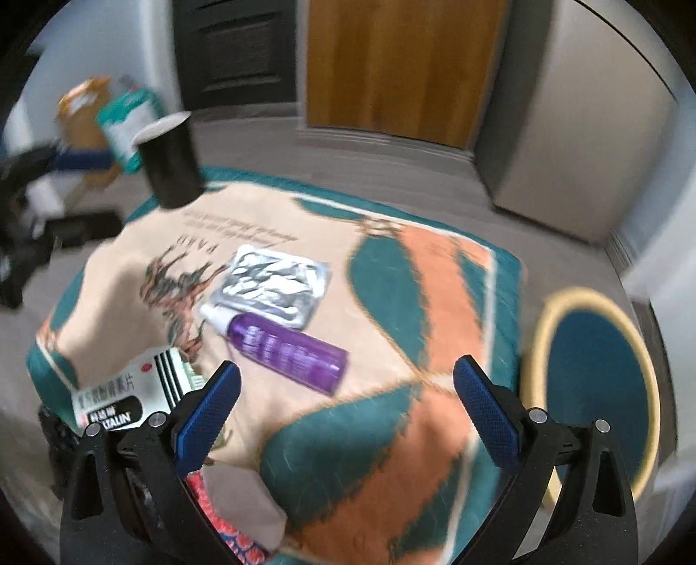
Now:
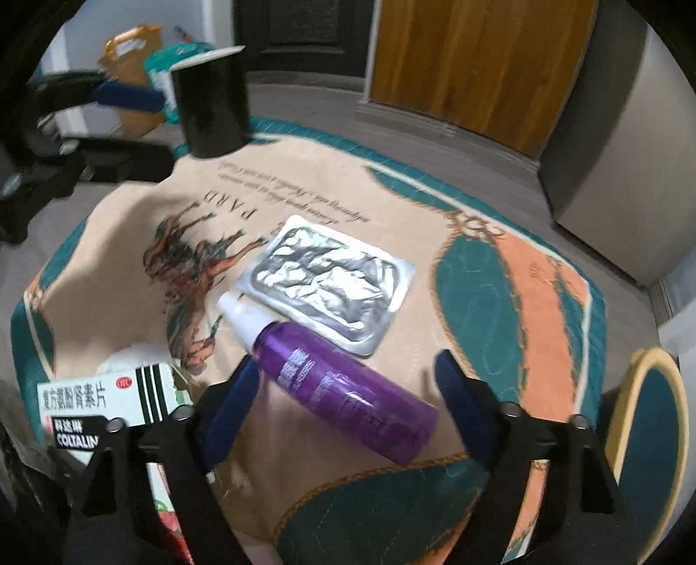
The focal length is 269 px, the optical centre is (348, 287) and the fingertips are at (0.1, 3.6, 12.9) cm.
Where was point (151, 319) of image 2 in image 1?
[155, 332]
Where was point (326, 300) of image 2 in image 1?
[270, 297]
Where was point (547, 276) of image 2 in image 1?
[447, 252]
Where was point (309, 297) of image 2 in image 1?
[259, 297]
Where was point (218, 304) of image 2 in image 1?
[200, 312]
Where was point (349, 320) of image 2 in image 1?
[286, 307]
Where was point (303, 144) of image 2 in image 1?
[245, 188]
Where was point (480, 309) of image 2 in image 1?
[385, 286]
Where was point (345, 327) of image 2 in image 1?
[285, 312]
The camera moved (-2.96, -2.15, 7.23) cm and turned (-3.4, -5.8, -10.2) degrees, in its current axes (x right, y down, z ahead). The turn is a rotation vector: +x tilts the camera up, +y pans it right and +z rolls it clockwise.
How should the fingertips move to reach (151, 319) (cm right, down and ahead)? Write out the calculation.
In image 1: (155, 332)
Lens distortion: too large to triangulate
Depth ≈ 14.0 cm
Right of the camera ≈ -12.9 cm
Down from the camera ≈ 2.1 cm
From the fingertips = (right, down, depth) - fingertips = (-12.9, 2.1, 14.0) - (0.1, 3.6, 12.9) = (-13.0, -1.5, 1.1) cm
If I closed now, would that point be between the fingertips? no
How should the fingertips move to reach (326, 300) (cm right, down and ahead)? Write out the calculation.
In image 1: (270, 297)
Lens distortion: small
With the camera's turn undone = (270, 297) rotated by (3.4, 5.8, 10.2) degrees = (299, 270)
Shift in y = 270 - 300 = -30 px
Pixels from centre = 270 - 287 = -17 px
Depth = (focal length · move down - pixels from centre · move ahead) / shift = (269 · (-2.15) - (-17) · 7.23) / (-30) = (-578.35 - (-122.91)) / (-30) = -455.44 / (-30) = 15.2 cm
Right of the camera = (x - centre x) · depth / focal length = (326 - 348) · 15.2 / 269 = -1.2 cm
Down from the camera = (y - centre y) · depth / focal length = (300 - 287) · 15.2 / 269 = 0.7 cm
From the fingertips = (right, down, depth) - fingertips = (-1.2, 0.7, 15.2) - (0.1, 3.6, 12.9) = (-1.3, -2.9, 2.3) cm
If I closed now, would that point be between the fingertips? no
